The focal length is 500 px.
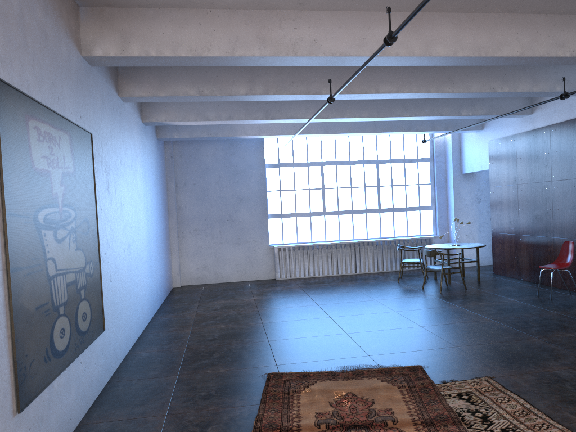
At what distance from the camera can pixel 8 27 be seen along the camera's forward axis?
3346mm

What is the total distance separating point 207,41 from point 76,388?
367 cm

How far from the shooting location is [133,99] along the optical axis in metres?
7.16

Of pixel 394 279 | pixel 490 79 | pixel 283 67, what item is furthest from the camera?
pixel 394 279

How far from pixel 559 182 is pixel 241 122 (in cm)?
613

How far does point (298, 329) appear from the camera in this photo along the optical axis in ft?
24.1

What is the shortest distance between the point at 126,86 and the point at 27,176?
3858 mm

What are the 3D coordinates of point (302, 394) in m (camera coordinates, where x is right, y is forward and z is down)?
(-0.06, 4.71, 1.58)

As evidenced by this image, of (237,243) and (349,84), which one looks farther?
(237,243)

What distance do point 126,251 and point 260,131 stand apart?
5.22 meters

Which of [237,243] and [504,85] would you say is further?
[237,243]

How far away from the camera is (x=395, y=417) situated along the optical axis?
4.09m

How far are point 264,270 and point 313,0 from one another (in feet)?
27.9

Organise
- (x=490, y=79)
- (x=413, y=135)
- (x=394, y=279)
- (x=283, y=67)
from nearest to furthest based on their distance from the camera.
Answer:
(x=283, y=67), (x=490, y=79), (x=394, y=279), (x=413, y=135)

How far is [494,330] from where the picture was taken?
6761 mm

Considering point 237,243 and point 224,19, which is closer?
point 224,19

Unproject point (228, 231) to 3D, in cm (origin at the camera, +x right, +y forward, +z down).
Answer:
(-206, 1273, 12)

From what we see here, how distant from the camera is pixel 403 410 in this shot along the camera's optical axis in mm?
4200

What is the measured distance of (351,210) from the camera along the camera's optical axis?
13.4 meters

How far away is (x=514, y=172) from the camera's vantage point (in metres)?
10.8

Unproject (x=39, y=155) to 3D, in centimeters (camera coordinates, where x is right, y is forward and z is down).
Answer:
(-203, 375, -54)

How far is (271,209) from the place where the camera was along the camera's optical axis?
1301cm

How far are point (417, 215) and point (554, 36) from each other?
7912 millimetres
